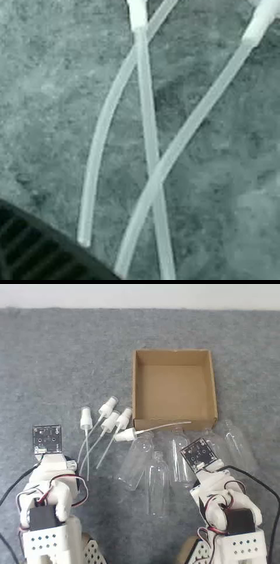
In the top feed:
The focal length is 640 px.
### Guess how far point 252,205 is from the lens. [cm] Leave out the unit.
16.6

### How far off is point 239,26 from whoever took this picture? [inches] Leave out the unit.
7.0

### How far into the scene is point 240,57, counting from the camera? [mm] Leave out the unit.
169

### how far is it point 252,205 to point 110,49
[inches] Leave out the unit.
2.1

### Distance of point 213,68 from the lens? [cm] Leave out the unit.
17.3

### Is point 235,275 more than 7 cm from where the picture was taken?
Yes.

